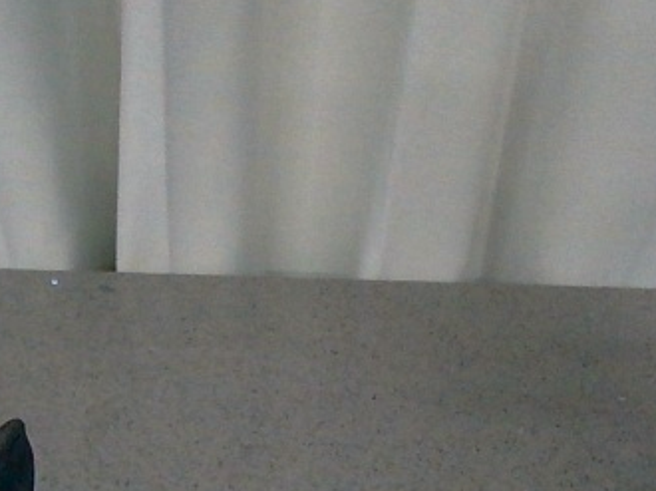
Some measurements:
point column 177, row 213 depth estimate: 0.638 m
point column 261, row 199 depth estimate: 0.654 m
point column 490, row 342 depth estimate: 0.603 m
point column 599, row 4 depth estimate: 0.563 m
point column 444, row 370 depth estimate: 0.570 m
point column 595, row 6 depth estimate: 0.565 m
